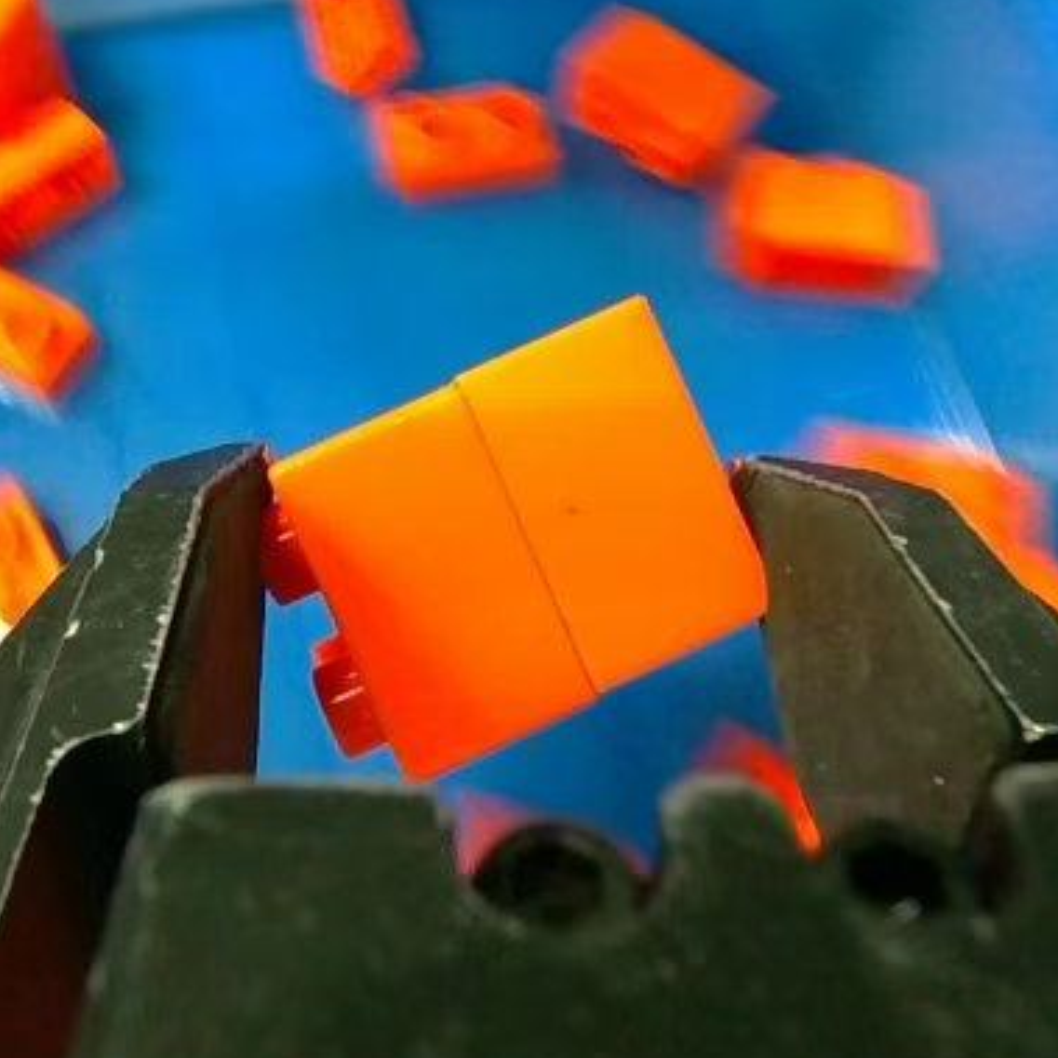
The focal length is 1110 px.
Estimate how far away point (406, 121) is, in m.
0.208
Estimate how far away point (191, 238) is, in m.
0.207
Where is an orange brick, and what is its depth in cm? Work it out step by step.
Location: (651, 93)
Opposite edges: (577, 42), (731, 147)
Size in the image = √((731 − 577)² + (147 − 42)²) = 186 px
True size ≈ 3.8 cm
Depth = focal length × true size / size in the image = 1110 × 3.8 / 186 = 22.7 cm
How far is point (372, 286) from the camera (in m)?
0.206
